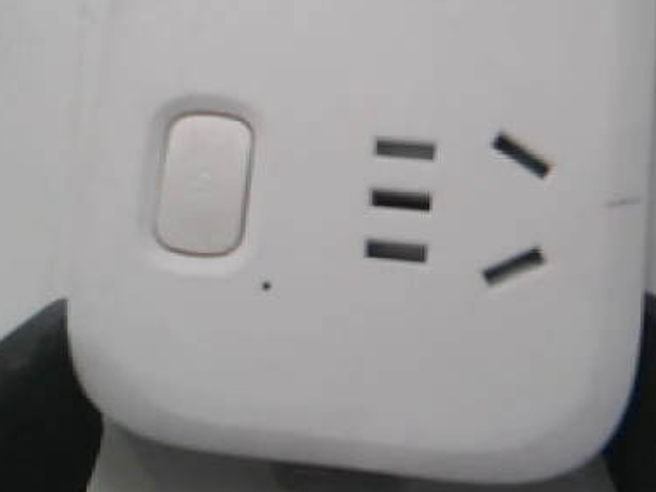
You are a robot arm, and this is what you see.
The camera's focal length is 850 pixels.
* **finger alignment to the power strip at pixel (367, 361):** 0.1 centimetres to the right and 1.8 centimetres up
